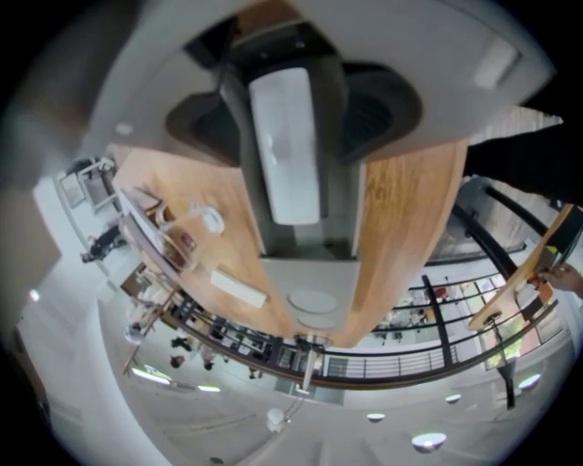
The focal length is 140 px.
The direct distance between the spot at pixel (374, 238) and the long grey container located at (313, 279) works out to 10.9 centimetres.
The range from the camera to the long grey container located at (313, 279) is 16.1 centimetres.
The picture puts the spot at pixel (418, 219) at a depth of 14.6 centimetres.
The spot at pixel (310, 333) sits 50.1 centimetres from the camera.
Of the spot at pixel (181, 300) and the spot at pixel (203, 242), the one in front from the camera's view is the spot at pixel (203, 242).
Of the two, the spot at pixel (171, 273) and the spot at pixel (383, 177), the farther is the spot at pixel (171, 273).
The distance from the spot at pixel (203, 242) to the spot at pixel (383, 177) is 26.3 centimetres.
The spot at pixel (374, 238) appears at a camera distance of 18.2 centimetres.
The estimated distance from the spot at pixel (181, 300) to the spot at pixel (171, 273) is 176.6 centimetres.
